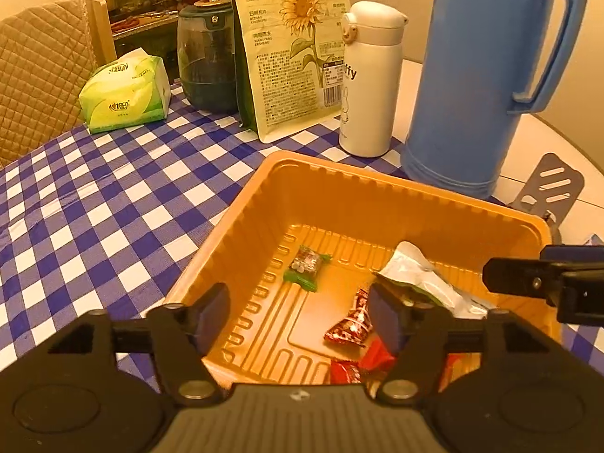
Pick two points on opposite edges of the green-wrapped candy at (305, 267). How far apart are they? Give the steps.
Actual size ~ 3.3 cm
Edges: (298, 284), (313, 250)
Size in pixels = sqrt((313 - 298)**2 + (284 - 250)**2) = 37 px
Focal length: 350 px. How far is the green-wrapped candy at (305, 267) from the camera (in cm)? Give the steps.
Depth = focal length * actual size / size in pixels = 350 * 3.3 / 37 = 31.2 cm
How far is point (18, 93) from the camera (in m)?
0.750
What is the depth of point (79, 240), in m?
0.331
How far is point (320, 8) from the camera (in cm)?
43.7
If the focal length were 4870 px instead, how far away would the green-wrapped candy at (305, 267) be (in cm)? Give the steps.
Depth = focal length * actual size / size in pixels = 4870 * 3.3 / 37 = 434.4 cm
